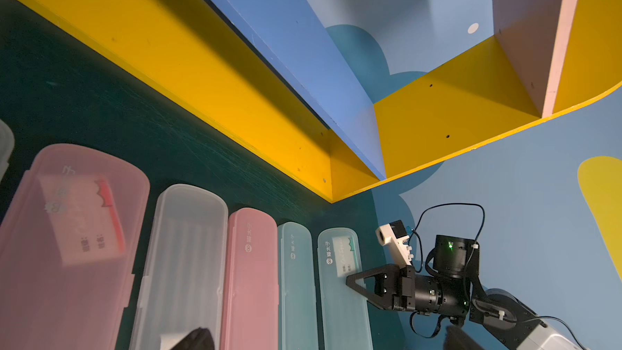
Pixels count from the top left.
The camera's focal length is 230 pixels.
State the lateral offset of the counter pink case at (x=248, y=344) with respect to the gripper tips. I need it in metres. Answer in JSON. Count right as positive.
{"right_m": -0.09}
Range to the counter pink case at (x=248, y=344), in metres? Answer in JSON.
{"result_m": 0.27}
